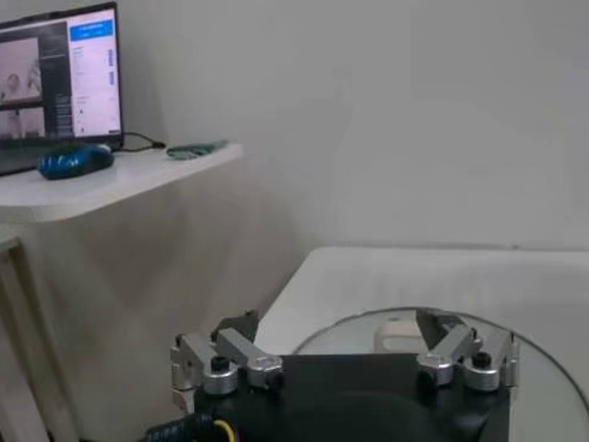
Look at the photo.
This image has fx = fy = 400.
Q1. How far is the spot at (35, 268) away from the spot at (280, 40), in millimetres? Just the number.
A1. 879

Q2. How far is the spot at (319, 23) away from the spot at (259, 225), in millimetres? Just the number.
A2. 386

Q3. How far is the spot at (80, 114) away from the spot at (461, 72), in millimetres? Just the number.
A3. 677

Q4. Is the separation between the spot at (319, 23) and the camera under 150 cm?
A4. yes

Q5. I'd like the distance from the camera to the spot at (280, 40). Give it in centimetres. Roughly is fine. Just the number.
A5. 68

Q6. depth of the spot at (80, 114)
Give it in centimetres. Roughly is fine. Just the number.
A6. 76

